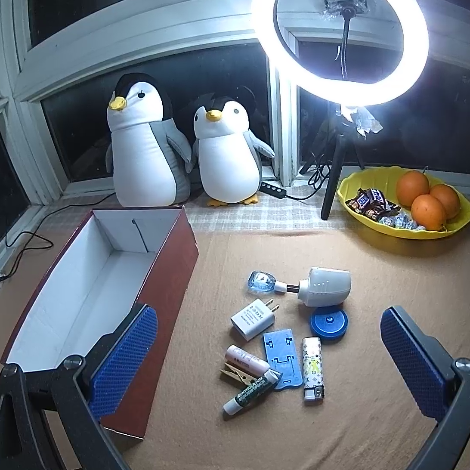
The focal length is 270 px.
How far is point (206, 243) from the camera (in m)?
0.47
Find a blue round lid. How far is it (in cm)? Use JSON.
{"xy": [329, 323], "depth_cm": 32.4}
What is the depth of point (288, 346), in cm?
30.8
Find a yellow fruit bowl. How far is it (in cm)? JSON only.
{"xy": [409, 205], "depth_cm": 48.8}
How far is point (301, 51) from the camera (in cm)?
43.3
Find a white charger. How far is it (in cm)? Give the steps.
Pixel: (252, 320)
Opposite edges: (247, 304), (265, 329)
Size in pixels = √((265 − 247)² + (329 − 304)²) = 31 px
Physical size ≈ 4.0 cm
Depth = focal length × physical size ÷ size in pixels = 270 × 4.0 ÷ 31 = 34.8 cm
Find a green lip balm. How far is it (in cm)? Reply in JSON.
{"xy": [251, 394], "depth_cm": 24.9}
